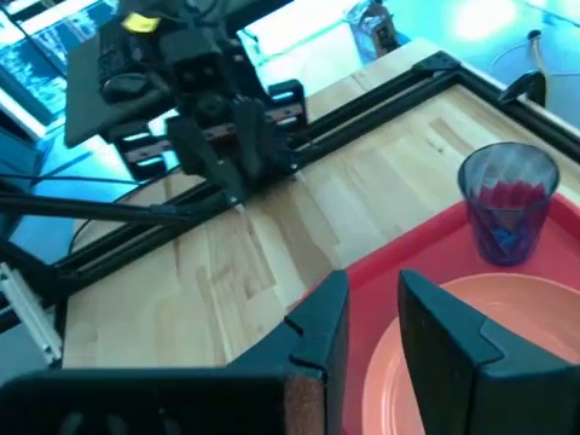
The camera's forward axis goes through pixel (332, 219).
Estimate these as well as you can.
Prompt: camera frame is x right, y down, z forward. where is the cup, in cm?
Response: (17.4, -4.7, 40.5)

